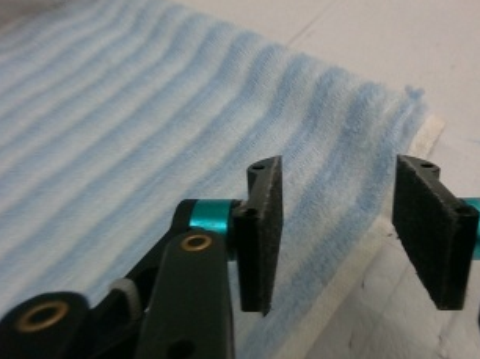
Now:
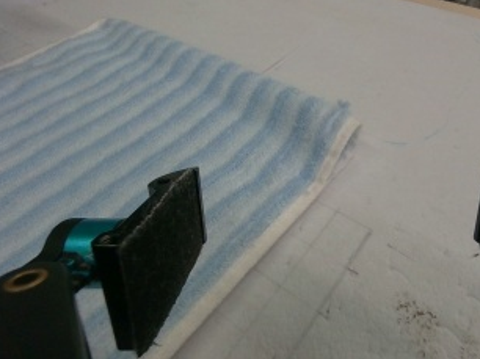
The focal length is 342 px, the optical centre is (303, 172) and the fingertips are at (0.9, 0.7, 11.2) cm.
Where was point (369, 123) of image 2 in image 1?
[445, 113]
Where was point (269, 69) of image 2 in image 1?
[298, 37]
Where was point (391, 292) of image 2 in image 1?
out of view
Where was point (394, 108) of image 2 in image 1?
out of view
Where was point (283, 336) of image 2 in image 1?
out of view
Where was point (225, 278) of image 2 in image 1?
out of view
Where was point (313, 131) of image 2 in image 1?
[374, 136]
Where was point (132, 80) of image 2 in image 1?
[121, 63]
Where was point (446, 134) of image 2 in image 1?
out of view
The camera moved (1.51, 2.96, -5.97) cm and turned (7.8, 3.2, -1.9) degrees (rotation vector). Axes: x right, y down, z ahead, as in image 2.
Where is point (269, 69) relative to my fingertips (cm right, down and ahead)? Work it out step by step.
Same point in image 1: (298, 37)
Lens distortion: small
Without the rotation = (298, 37) rotated by (-7.8, -3.2, 1.9) degrees = (283, 88)
Shift in y = 88 - 69 = 19 px
Pixels from centre = 88 - 172 = -84 px
Depth = (focal length * move down - pixels from centre * move ahead) / shift = (342 * 2.96 - (-84) * (-5.97)) / 19 = (1012.32 - 501.48) / 19 = 510.84 / 19 = 26.9 cm
Right of the camera = (x - centre x) * depth / focal length = (269 - 303) * 26.9 / 342 = -2.7 cm
Down from the camera = (y - centre y) * depth / focal length = (69 - 172) * 26.9 / 342 = -8.1 cm
From the fingertips = (right, down, depth) - fingertips = (-2.7, -8.1, 26.9) - (0.9, 0.7, 11.2) = (-3.6, -8.8, 15.7) cm
Would the fingertips close on that exact spot? no
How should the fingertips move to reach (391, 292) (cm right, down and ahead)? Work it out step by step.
Same point in image 1: out of view, so can't triangulate
Estimated depth: about 14.6 cm
Right of the camera = (x - centre x) * depth / focal length = (391 - 303) * 14.6 / 342 = 3.8 cm
Down from the camera = (y - centre y) * depth / focal length = (292 - 172) * 14.6 / 342 = 5.1 cm
From the fingertips = (right, down, depth) - fingertips = (3.8, 5.1, 14.6) - (0.9, 0.7, 11.2) = (2.9, 4.4, 3.4) cm
Would the fingertips close on that exact spot? no
